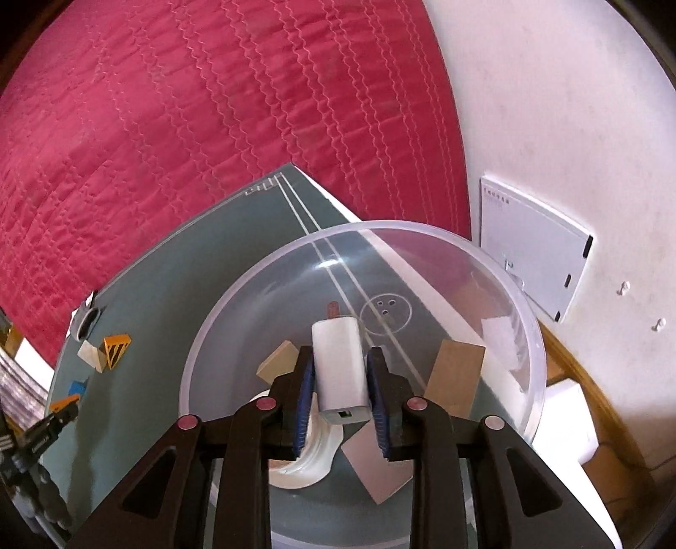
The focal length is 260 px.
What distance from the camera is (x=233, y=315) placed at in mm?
199

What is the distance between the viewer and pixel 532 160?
0.462 metres

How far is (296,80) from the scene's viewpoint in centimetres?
42.9

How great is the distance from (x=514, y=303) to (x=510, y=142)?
0.642 m

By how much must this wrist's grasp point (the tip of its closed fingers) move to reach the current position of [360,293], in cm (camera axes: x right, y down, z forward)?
(1.6, -3.0, 7.7)

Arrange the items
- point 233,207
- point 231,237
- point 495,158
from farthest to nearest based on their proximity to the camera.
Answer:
point 495,158 > point 233,207 > point 231,237

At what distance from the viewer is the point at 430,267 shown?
7.52 inches

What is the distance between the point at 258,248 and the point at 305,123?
367mm

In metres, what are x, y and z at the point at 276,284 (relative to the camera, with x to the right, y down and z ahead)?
(-0.054, -0.002, 0.219)

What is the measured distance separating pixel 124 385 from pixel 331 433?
27.2 cm

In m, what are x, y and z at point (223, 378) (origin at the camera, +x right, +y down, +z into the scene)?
(-0.087, 0.069, 0.174)

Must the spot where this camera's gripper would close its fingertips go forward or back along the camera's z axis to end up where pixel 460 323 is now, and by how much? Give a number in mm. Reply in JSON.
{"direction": "forward", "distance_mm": 32}

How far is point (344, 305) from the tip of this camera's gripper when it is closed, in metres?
0.076

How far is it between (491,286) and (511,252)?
73.5cm

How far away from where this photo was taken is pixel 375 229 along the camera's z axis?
0.683 ft

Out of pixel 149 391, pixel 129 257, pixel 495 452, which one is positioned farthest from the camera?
pixel 129 257

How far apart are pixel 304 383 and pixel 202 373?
11.7 cm

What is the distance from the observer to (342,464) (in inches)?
4.78

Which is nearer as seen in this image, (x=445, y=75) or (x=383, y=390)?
(x=383, y=390)

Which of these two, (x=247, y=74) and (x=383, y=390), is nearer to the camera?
(x=383, y=390)

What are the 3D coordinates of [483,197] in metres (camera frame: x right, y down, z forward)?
(0.464, -0.285, 0.709)

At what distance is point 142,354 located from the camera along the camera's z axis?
0.803 ft

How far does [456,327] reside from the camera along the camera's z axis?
160mm

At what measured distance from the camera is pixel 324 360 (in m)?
0.103

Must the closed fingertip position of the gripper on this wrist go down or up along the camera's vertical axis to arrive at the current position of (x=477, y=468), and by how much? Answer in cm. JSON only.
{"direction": "down", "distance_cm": 1.6}

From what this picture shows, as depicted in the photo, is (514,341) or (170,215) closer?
(514,341)

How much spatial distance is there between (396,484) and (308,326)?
131mm
